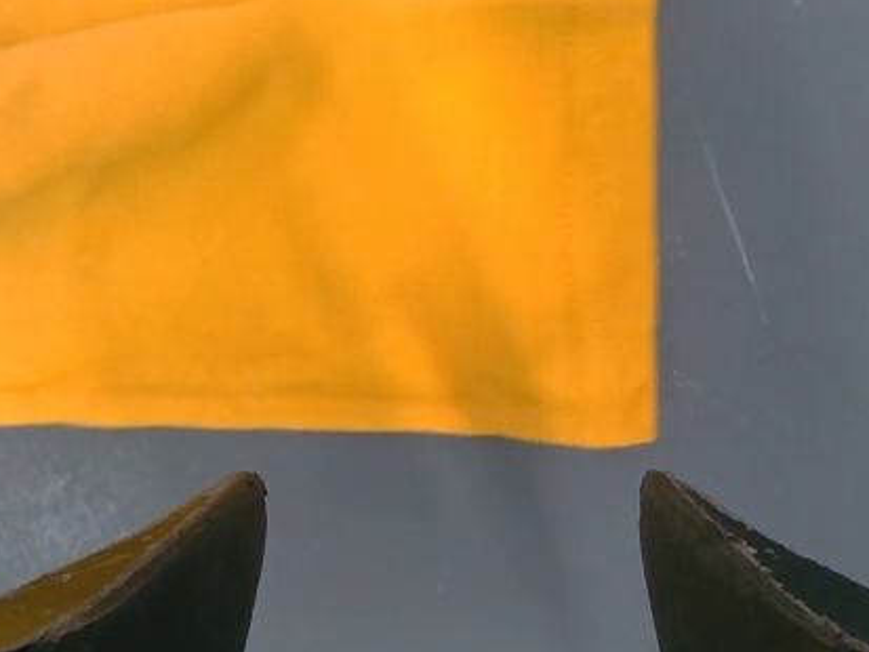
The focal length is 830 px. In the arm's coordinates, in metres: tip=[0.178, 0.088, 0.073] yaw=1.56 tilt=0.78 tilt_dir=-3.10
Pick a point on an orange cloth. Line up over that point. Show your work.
Orange cloth: at (207, 144)
Going straight down, the gripper lands at: (467, 434)
Offset right in the image: about -0.064 m
Offset up in the image: about 0.072 m
Image right, in the arm's axes = (cos(yaw), sin(yaw)) = (cos(1.56), sin(1.56)) = (0.011, 1.000)
Image up, in the arm's axes = (-sin(yaw), cos(yaw)) = (-1.000, 0.011)
Move = offset right * image right + offset up * image up = -0.064 * (0.011, 1.000) + 0.072 * (-1.000, 0.011) = (-0.073, -0.063) m
New position = tip + move = (0.178, 0.088) + (-0.073, -0.063) = (0.105, 0.025) m
Length of the move = sqrt((-0.073)^2 + (-0.063)^2) = 0.096 m
Already lined up (within 0.02 m)? 0.096 >= 0.02, so no
